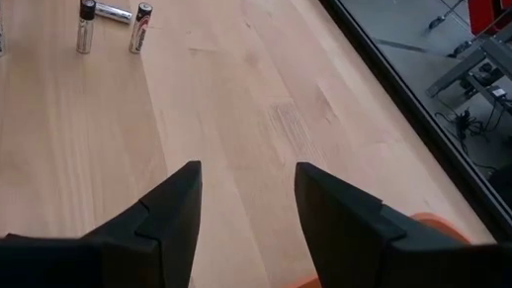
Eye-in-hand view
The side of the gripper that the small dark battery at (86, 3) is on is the left.
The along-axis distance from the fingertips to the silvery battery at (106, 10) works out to 7.1 inches.
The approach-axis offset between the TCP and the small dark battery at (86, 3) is 4.7 inches.
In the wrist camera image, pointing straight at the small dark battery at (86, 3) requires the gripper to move up.
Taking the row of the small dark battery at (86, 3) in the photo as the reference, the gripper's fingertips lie below it.
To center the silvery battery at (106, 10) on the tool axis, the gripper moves 4.1 inches left and 1.7 inches up.
